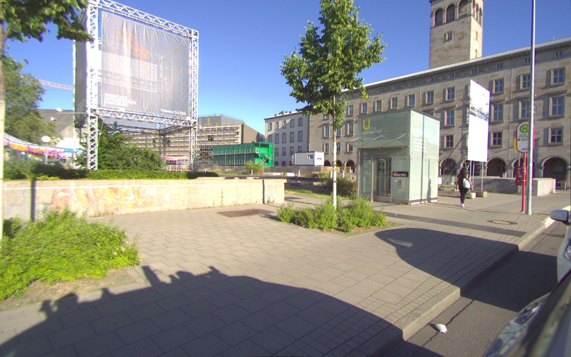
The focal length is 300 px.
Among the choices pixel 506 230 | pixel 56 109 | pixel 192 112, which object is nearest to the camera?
pixel 506 230

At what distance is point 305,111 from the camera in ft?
28.3

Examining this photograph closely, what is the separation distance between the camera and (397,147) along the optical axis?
13.7 m

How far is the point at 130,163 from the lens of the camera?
14.8m

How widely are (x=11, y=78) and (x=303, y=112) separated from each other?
6357mm

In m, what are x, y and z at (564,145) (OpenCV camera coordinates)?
(40.15, -4.05, 41.97)

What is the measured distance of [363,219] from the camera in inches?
299

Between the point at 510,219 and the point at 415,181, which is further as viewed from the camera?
the point at 415,181

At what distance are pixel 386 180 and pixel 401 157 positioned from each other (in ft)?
4.57

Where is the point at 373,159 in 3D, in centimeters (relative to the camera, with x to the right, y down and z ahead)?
(455, -76, 1465)

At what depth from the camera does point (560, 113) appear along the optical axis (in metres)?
42.2

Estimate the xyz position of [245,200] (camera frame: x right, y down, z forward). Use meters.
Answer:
(-1.33, 0.89, 10.94)

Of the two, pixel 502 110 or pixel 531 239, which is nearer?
pixel 531 239

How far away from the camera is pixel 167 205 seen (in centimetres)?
899

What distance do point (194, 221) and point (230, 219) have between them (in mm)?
981

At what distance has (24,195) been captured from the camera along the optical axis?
680 centimetres

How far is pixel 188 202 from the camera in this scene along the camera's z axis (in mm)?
9460

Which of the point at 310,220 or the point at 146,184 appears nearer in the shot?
the point at 310,220

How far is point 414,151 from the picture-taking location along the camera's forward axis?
13338mm

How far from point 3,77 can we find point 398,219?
9037 mm

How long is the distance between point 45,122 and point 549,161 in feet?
308

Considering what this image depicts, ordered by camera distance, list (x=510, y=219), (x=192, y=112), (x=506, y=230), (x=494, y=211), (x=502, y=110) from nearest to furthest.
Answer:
(x=506, y=230)
(x=510, y=219)
(x=494, y=211)
(x=192, y=112)
(x=502, y=110)

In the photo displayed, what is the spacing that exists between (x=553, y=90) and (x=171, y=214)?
56.1 m
